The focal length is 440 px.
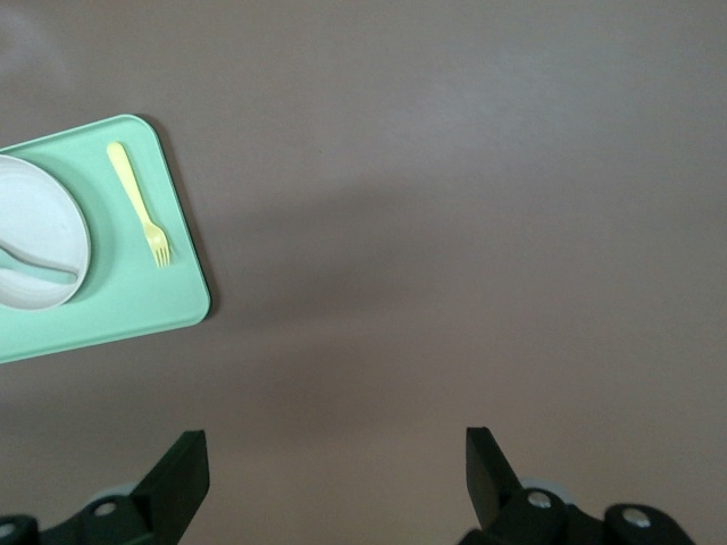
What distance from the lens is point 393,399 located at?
57.5 centimetres

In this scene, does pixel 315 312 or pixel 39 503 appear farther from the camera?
pixel 39 503

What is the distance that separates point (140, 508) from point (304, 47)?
48.1 centimetres

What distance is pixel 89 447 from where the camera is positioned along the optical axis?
0.65 m

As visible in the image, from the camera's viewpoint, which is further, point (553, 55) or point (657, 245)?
point (657, 245)

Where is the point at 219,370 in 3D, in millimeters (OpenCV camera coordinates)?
(-198, 130, 591)

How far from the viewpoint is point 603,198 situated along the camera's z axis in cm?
48.6

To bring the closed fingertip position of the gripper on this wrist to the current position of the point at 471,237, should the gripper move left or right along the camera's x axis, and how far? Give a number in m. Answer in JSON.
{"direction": "right", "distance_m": 0.134}

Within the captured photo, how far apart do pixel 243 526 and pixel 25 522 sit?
65.0cm

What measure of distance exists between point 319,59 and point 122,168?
270 millimetres

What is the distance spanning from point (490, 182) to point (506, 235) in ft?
0.21

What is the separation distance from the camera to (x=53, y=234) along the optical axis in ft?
1.82

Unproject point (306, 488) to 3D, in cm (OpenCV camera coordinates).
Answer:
(-8.6, 30.7, 62.4)

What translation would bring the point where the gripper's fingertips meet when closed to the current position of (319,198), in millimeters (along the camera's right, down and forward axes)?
(-44, -150, 355)

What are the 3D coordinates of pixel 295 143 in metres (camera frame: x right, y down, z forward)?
(-0.081, -0.151, 0.506)

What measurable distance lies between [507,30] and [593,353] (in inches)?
15.07

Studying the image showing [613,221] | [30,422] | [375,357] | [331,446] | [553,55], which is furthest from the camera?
[30,422]

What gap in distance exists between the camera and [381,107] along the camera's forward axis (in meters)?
0.49

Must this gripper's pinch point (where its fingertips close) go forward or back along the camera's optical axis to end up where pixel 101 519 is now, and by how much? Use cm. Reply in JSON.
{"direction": "back", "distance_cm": 6.4}

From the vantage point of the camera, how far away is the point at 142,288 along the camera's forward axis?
1.859 feet

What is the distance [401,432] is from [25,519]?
1.722 feet

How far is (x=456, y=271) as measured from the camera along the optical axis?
0.53 m

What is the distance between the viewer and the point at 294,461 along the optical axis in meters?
0.61

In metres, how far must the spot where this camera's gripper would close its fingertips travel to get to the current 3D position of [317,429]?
0.46

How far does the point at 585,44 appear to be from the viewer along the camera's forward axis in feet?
1.48

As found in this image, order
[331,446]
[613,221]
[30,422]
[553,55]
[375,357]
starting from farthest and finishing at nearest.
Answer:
1. [30,422]
2. [331,446]
3. [375,357]
4. [613,221]
5. [553,55]

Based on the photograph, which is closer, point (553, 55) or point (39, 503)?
point (553, 55)
